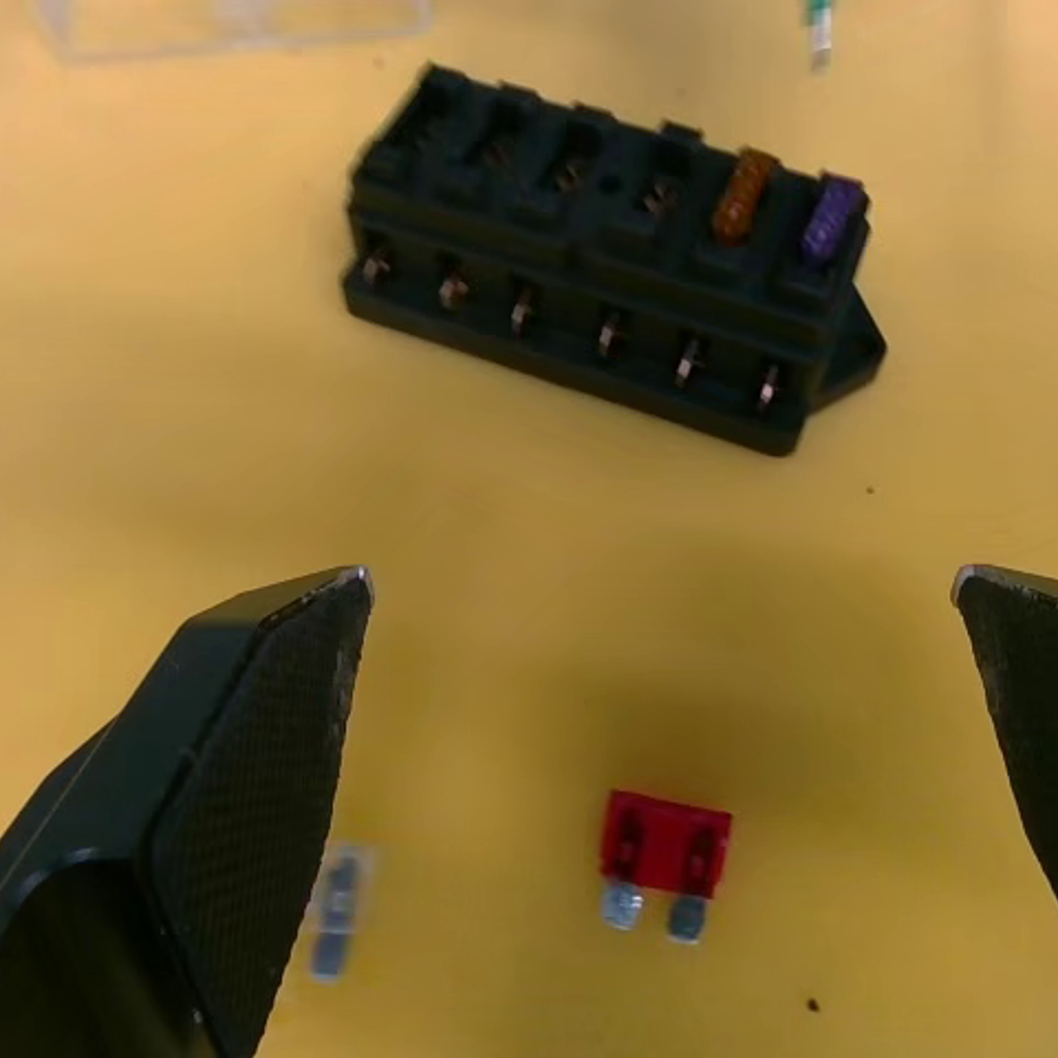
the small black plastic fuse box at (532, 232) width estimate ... 5cm
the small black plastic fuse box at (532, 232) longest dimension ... 10cm
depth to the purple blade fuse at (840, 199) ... 14cm
